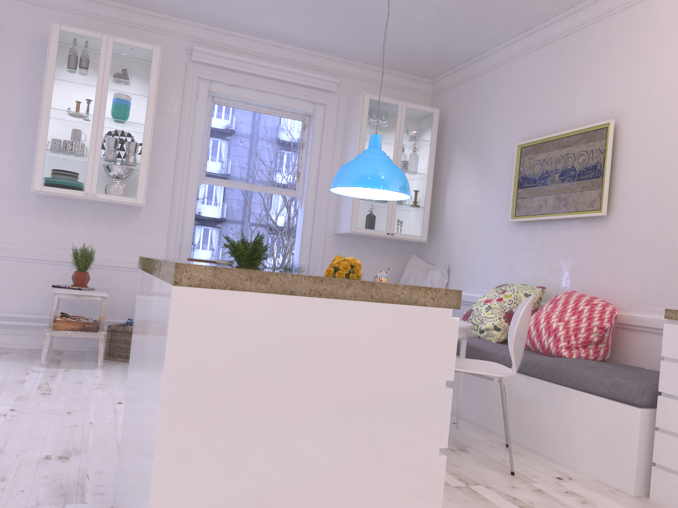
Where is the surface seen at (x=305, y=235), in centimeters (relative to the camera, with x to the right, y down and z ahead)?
(-32, -18, 579)

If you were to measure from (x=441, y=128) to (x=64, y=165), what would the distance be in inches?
137

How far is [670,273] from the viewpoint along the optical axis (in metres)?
3.44

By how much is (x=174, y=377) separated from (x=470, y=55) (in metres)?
4.96

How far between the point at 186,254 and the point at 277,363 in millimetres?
4325

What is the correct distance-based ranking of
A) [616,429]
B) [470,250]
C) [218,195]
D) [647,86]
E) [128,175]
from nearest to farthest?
[616,429] → [647,86] → [128,175] → [470,250] → [218,195]

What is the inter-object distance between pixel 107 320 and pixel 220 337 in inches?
166

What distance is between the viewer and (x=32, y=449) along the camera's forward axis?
2483 mm

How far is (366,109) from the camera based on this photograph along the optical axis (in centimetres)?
554

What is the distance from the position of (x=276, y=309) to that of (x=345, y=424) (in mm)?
295

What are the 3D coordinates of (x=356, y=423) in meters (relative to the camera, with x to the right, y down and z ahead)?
(0.04, 0.37, 1.30)

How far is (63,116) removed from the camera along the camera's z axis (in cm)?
460

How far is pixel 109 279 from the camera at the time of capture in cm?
510

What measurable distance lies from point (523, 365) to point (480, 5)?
2.69m

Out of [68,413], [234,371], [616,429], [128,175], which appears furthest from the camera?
[128,175]

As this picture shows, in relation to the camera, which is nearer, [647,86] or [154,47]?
[647,86]

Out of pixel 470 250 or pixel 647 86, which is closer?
pixel 647 86

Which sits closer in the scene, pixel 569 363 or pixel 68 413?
pixel 68 413

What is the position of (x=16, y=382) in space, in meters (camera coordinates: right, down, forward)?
(-1.96, 0.78, 3.65)

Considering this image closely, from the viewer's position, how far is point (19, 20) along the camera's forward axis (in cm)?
484

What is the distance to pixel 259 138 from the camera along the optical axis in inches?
225

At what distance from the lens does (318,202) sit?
580cm

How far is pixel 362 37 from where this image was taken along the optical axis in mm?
5254
